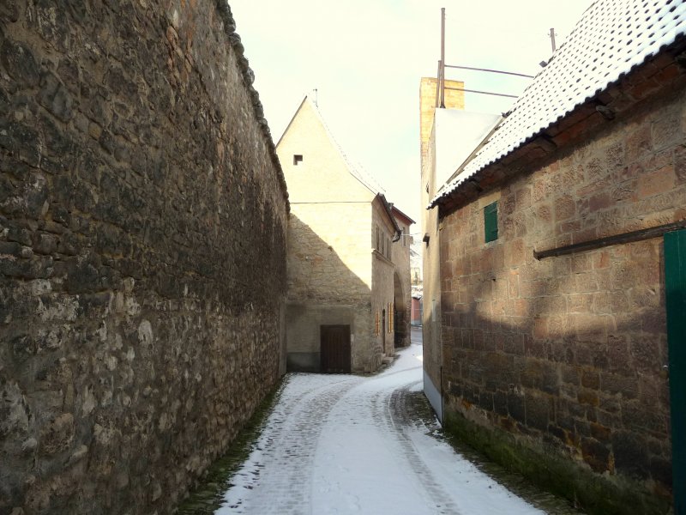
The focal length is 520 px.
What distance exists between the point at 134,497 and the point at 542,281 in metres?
4.57

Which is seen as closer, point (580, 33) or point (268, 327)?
point (580, 33)

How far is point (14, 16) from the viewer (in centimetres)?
237

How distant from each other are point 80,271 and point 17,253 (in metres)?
0.62

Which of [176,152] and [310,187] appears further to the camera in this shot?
[310,187]

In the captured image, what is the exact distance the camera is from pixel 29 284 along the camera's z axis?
98.7 inches

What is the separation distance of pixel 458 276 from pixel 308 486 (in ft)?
13.2

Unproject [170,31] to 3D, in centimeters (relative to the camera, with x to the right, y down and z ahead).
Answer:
(-153, -201, 465)

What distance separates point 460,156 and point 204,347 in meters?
6.21

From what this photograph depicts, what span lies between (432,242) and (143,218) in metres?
8.24

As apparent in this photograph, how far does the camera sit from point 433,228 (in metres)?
11.1

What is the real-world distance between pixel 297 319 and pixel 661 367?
48.6 ft

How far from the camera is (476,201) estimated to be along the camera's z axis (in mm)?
7637

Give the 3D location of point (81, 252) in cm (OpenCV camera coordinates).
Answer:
(-151, -3, 303)

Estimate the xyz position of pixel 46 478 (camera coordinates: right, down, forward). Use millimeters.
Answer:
(-1496, 1115, 2643)

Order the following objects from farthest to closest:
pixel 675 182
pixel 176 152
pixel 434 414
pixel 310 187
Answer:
pixel 310 187 → pixel 434 414 → pixel 176 152 → pixel 675 182

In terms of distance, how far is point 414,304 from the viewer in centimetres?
5147

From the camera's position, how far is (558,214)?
5.63m

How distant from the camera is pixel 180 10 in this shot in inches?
195

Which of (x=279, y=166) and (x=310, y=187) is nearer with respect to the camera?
(x=279, y=166)

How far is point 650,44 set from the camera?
14.1ft

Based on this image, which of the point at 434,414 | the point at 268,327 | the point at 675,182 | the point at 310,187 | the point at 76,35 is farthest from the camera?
the point at 310,187

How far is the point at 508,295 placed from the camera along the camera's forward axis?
6645 mm
